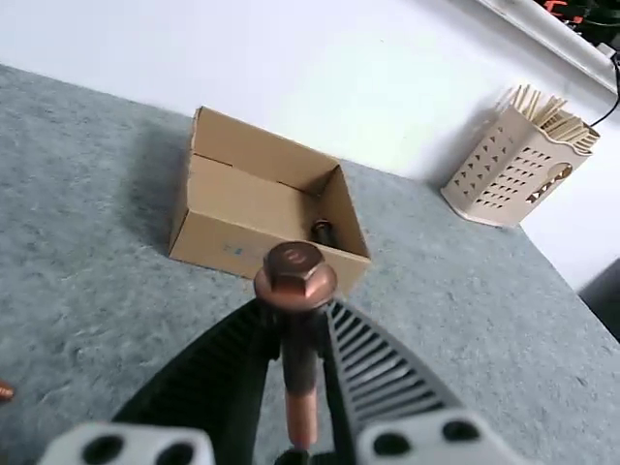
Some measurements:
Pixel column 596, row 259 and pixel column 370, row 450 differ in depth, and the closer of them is pixel column 370, row 450.
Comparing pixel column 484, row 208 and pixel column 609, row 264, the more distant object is pixel column 609, row 264.
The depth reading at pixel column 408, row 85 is 22.1 inches.
